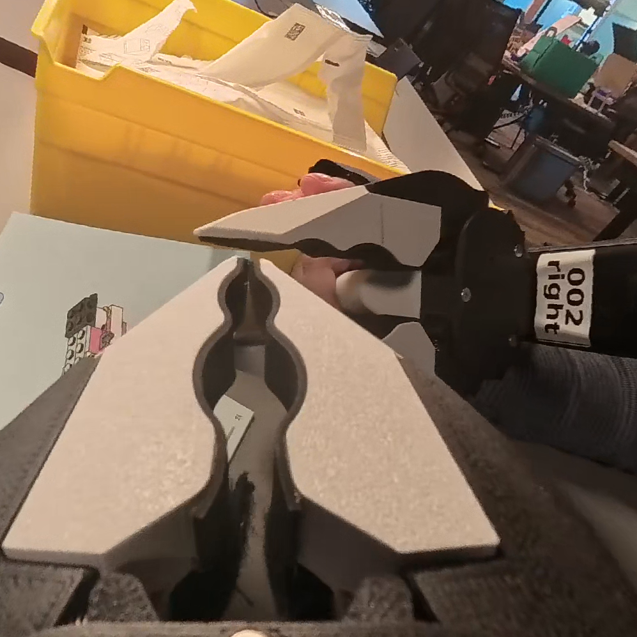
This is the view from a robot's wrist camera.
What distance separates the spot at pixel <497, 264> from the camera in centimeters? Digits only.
23.1
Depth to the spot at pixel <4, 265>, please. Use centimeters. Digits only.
22.7
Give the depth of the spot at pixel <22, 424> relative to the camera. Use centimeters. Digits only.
7.7
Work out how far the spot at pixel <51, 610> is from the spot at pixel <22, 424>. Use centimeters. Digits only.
3.2
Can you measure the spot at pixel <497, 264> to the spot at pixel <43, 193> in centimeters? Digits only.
22.9
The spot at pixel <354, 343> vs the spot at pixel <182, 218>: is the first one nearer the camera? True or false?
true
